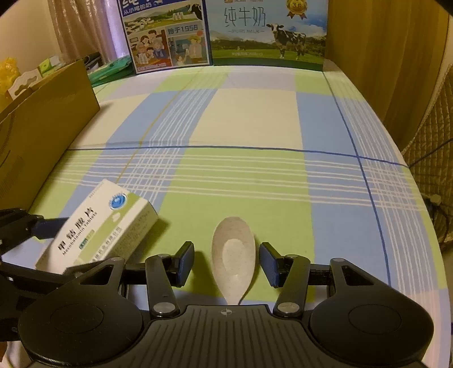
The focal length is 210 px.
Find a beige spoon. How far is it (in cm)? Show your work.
Pixel: (233, 250)
Opposite edges: (211, 259), (255, 261)
Size in pixels = sqrt((255 - 211)**2 + (261 - 259)**2) = 44 px
Physical size ~ 3.0 cm
Distance from the camera = focal length * physical size / size in pixels = 210 * 3.0 / 44 = 14.3 cm
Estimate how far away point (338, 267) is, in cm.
7.7
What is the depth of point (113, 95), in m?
0.42
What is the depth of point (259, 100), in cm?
33.0
